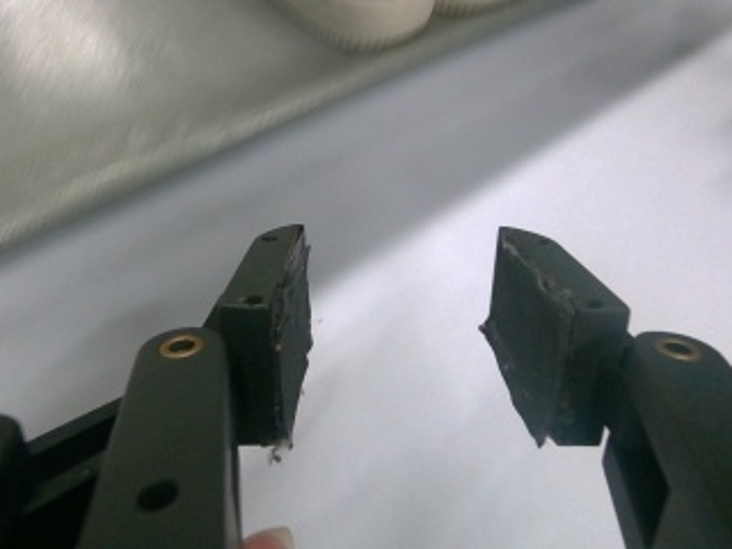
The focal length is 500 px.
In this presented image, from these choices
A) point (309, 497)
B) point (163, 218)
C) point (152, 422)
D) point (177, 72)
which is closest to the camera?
point (152, 422)

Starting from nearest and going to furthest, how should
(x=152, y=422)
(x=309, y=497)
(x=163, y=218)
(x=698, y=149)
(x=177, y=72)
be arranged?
(x=152, y=422), (x=309, y=497), (x=163, y=218), (x=177, y=72), (x=698, y=149)

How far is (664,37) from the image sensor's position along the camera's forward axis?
0.277 meters

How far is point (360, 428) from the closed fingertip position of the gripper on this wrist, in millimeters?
49

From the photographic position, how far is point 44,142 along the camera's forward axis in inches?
6.78

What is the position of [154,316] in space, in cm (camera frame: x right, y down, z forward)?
(-6.1, 1.2, 14.3)

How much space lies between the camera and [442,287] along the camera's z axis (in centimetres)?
16.4

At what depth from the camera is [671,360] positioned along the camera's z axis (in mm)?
69

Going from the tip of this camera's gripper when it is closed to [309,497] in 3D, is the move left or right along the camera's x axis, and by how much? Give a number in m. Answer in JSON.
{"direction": "left", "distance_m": 0.025}

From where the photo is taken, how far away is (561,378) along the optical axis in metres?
0.077

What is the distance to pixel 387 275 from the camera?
0.534 ft

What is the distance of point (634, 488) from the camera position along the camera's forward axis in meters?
0.068

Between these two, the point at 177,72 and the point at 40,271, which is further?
the point at 177,72

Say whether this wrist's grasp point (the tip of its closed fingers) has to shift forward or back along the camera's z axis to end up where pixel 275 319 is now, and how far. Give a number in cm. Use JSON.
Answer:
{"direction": "back", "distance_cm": 3.3}

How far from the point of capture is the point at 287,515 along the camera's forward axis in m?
0.123

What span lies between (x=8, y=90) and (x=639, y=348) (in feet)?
0.711

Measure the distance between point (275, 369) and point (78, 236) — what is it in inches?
4.22

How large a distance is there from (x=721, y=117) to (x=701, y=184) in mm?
58

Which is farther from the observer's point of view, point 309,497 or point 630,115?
point 630,115

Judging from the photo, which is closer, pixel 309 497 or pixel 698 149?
pixel 309 497

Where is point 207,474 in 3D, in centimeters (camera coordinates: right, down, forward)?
(-1.7, 2.1, 5.2)

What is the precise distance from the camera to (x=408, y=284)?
162 millimetres

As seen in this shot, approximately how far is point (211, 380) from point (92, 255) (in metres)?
0.106

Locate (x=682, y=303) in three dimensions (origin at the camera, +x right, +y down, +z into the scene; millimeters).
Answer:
(114, 10, 176)

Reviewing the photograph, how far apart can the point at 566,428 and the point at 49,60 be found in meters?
0.218

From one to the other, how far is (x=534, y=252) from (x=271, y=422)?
0.054m

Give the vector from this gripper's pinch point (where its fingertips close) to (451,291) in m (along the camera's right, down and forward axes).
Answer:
(0.017, 0.004, 0.052)
